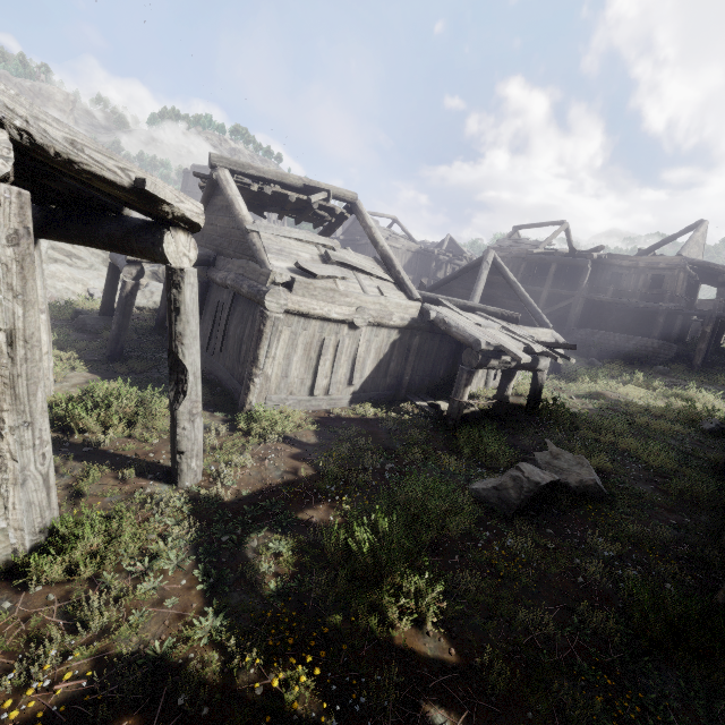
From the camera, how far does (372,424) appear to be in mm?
9484

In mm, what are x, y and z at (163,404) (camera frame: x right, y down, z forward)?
(-4426, 946, 8070)

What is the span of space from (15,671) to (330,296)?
773cm

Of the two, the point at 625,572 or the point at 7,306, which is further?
the point at 625,572

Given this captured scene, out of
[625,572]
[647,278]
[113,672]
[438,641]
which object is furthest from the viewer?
[647,278]

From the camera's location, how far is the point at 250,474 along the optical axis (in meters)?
6.37

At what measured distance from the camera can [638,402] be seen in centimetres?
1471

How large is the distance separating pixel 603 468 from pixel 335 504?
23.1ft

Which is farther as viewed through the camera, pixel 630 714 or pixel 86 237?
pixel 86 237

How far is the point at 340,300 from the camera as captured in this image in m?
9.36

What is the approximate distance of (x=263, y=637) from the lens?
365 centimetres

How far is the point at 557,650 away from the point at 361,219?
12.4 metres

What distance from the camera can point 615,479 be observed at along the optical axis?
26.8 feet

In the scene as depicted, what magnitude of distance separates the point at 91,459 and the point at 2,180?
4.45m

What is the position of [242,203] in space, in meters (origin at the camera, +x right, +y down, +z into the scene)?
(-3.31, -4.41, 10.04)

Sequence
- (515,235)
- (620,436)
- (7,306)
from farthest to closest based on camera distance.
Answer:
(515,235)
(620,436)
(7,306)

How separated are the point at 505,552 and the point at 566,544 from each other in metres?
1.25

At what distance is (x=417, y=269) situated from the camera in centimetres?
3919

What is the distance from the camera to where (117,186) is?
13.4 feet

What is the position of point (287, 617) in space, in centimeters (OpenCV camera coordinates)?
(-79, 268, 381)

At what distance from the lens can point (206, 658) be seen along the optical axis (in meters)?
3.36

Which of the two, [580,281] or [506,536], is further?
[580,281]

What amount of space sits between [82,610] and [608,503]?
8.69m
